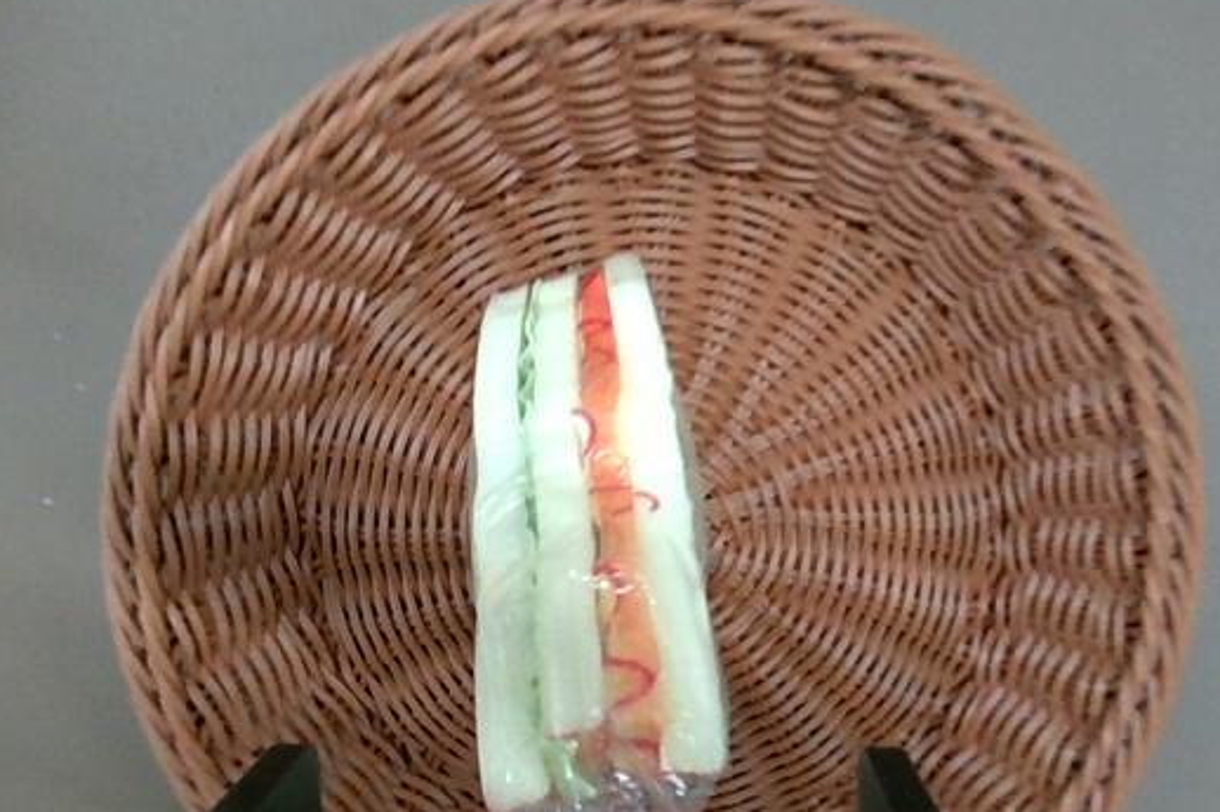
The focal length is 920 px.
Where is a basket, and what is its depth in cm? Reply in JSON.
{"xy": [922, 340], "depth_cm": 27.9}
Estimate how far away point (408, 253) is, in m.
0.274
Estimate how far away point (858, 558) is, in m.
0.280
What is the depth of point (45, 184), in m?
0.281
